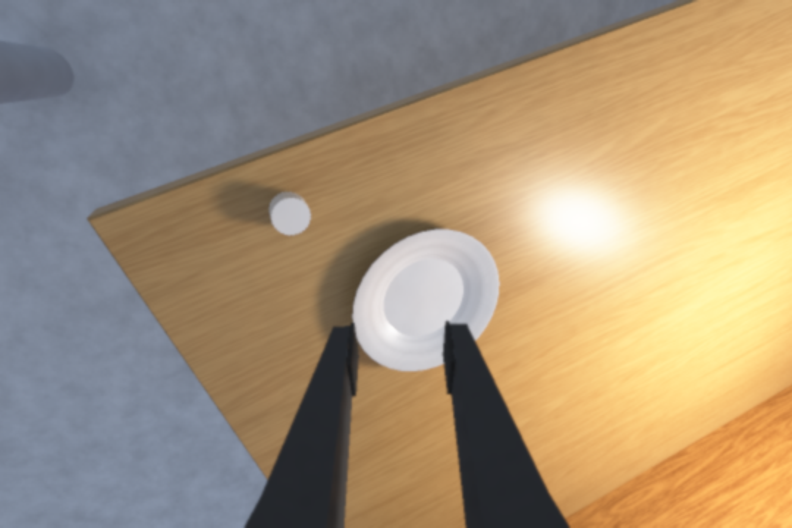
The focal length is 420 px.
Of the two candidates, the plate near column 424, row 298 and the cap near column 289, row 213, the one nearest the TCP is the cap.
Distance from the claw tips to the point at column 563, row 275 is estimated at 42.1 centimetres.
Taken left-right from the claw, the point at column 106, row 217 is located 21.6 centimetres left.
Lining my fingers up with the point at column 379, row 279 takes a sideways move of 1.4 centimetres left.
